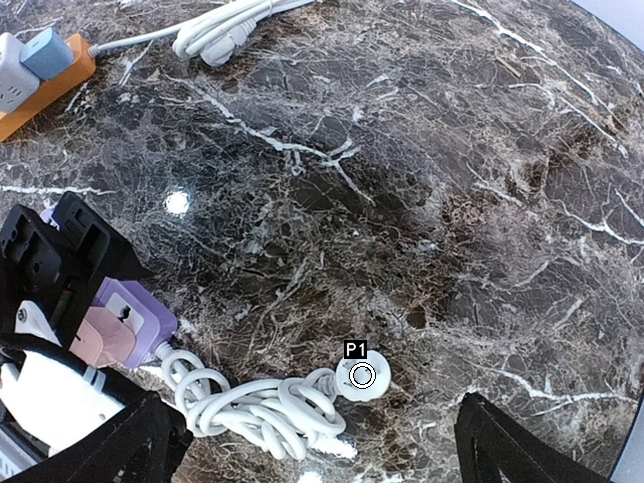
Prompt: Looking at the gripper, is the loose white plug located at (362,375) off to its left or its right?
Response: Right

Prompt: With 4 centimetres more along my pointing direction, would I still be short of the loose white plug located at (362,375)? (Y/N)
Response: Y

